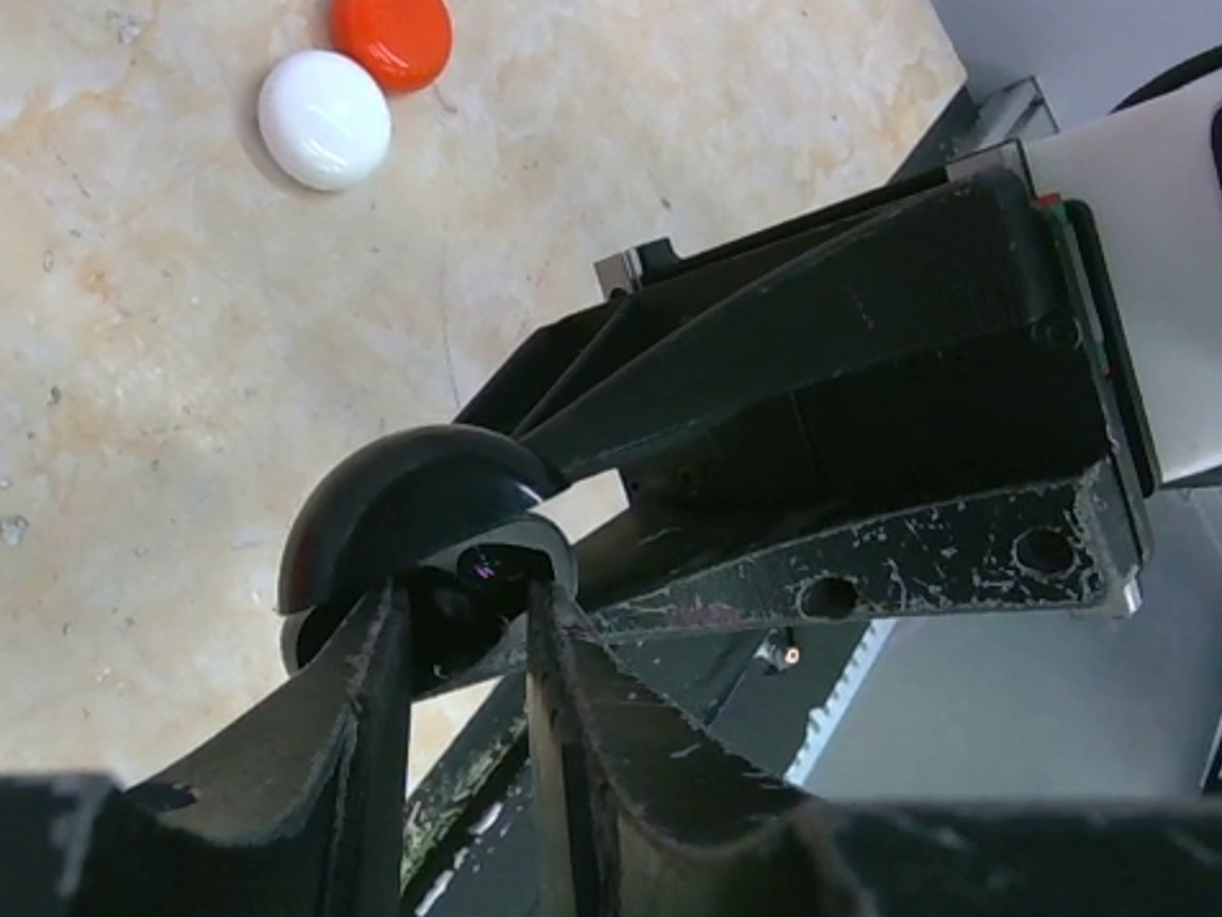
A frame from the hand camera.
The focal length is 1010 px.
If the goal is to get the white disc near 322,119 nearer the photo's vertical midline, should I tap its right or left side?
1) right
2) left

2

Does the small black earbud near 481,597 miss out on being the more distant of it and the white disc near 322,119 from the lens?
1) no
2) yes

2

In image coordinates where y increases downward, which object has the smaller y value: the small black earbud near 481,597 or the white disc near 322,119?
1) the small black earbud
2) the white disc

2

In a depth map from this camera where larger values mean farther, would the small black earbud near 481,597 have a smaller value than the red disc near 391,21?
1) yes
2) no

1

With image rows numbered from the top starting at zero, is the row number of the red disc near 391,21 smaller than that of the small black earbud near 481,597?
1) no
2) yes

2

